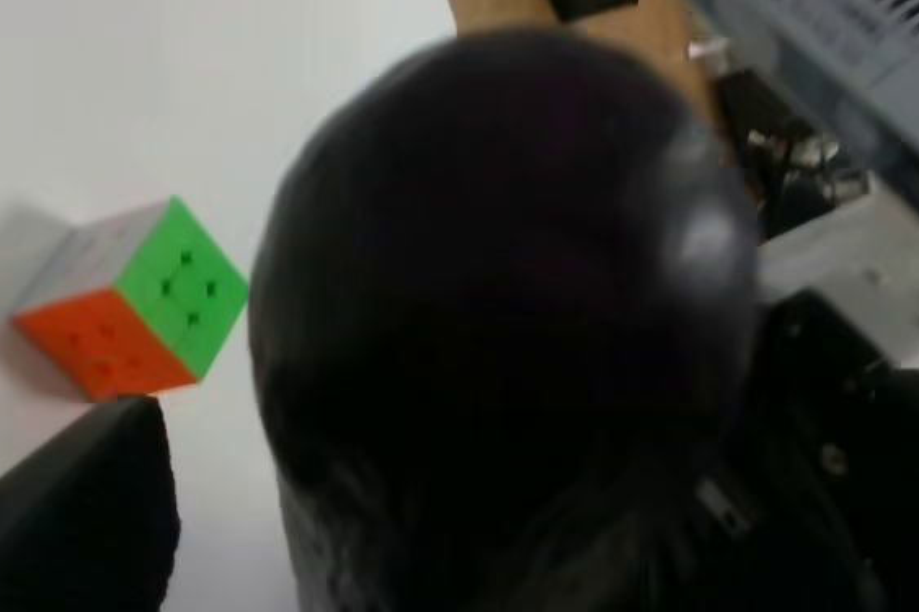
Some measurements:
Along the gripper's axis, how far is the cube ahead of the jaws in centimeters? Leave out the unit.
22.3
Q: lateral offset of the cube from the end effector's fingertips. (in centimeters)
left: 12.8
